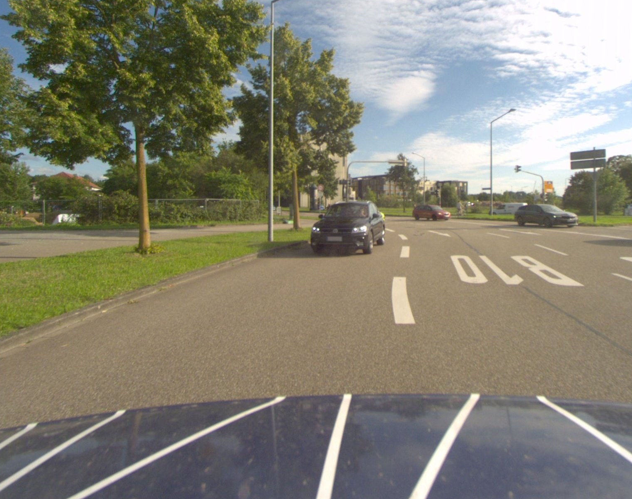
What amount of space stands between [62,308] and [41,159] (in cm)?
399

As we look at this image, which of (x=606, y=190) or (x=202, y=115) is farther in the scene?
(x=606, y=190)

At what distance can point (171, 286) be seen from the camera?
776 centimetres

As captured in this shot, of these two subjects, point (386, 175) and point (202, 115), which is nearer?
point (202, 115)

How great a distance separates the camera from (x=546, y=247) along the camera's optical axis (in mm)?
12838

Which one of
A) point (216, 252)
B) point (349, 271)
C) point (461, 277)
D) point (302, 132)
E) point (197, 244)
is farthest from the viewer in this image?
point (302, 132)

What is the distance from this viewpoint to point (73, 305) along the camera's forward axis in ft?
21.0

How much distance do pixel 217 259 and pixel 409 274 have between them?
5466 mm

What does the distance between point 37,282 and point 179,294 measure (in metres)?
3.38

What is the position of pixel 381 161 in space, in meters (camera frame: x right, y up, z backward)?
(5.97, 7.91, -32.80)

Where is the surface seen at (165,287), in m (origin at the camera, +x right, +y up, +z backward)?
(-2.87, -0.68, -7.72)

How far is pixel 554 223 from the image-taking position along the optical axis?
2216cm

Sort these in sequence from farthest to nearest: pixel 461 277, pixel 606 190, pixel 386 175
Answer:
pixel 386 175, pixel 606 190, pixel 461 277

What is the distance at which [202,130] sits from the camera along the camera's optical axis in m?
10.7

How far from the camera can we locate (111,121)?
33.5 ft

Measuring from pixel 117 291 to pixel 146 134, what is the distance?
6.40 metres

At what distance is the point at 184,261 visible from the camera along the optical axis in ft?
34.5

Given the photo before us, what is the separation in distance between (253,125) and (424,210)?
72.4 ft

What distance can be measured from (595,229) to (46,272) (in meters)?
25.0

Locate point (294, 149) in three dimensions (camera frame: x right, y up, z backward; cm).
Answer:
(-105, 521, -1915)

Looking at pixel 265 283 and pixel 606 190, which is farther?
pixel 606 190

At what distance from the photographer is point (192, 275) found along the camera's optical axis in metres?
8.76

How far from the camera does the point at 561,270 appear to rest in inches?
339
